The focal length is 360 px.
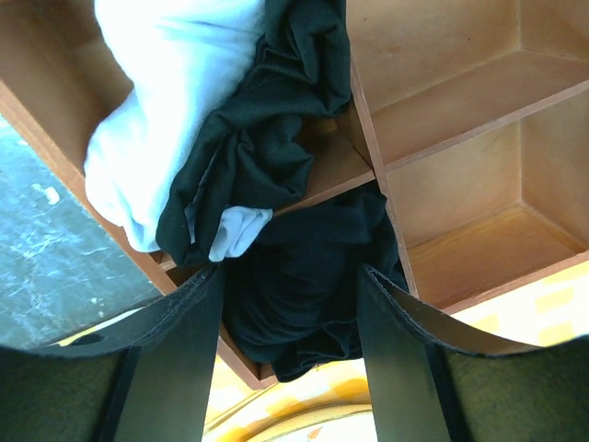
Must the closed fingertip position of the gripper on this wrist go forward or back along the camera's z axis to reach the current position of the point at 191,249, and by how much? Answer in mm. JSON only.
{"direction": "back", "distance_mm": 36}

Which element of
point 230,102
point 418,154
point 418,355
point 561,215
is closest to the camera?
point 418,355

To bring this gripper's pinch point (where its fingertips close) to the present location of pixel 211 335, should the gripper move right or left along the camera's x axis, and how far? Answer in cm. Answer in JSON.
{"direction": "left", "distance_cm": 2.6}

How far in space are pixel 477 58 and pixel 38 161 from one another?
0.19m

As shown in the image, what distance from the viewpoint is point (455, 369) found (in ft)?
0.19

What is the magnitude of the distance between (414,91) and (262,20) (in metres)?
0.08

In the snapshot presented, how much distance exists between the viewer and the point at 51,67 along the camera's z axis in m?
0.11

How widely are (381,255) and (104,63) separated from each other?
0.396 ft

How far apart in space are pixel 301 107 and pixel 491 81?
0.293ft

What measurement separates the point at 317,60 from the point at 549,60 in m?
0.10

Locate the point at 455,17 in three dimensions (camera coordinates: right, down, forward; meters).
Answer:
(0.063, -0.080, 0.139)

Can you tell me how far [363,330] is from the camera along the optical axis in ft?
0.43

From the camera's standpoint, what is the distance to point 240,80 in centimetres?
10.1

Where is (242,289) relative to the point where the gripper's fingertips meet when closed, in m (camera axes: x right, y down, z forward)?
(-0.018, 0.006, -0.008)

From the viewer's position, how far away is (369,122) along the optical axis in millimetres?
112

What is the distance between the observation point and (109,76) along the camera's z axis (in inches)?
5.09

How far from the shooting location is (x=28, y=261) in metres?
0.17

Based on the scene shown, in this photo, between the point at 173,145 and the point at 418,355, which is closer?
the point at 418,355

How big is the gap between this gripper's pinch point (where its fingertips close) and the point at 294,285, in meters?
0.02

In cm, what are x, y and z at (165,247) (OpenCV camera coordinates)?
(-3.8, 0.8, 10.8)

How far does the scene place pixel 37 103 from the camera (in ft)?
0.32

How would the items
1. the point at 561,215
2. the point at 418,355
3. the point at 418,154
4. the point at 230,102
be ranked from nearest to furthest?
the point at 418,355 < the point at 230,102 < the point at 418,154 < the point at 561,215

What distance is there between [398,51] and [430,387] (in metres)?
0.12

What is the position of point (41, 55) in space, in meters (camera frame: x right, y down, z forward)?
(-0.076, -0.050, 0.108)

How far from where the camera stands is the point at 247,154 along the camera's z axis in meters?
0.10

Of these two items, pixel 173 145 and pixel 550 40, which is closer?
pixel 173 145
